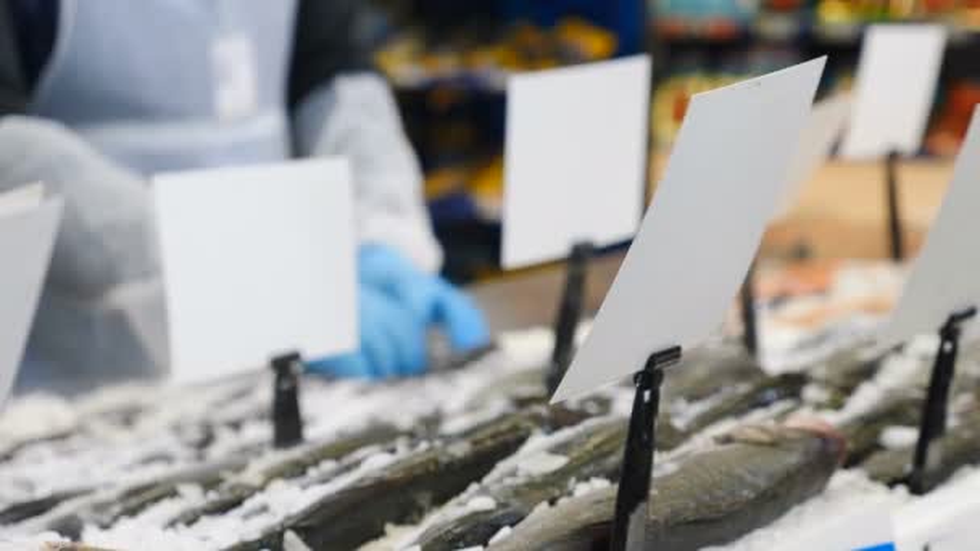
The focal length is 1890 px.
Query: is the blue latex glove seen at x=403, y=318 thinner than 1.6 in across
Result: Nope
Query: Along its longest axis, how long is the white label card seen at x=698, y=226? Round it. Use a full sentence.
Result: The span of the white label card seen at x=698, y=226 along its longest direction is 8 in.
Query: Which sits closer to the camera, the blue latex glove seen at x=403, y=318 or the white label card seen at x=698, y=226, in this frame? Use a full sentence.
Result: Of the blue latex glove seen at x=403, y=318 and the white label card seen at x=698, y=226, the lower depth value goes to the white label card.
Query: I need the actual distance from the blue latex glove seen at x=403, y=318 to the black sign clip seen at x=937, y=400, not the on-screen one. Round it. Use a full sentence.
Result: The distance of the blue latex glove seen at x=403, y=318 from the black sign clip seen at x=937, y=400 is about 17 in.
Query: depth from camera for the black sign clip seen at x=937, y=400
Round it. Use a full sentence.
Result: In camera coordinates, the black sign clip seen at x=937, y=400 has a depth of 41 in.
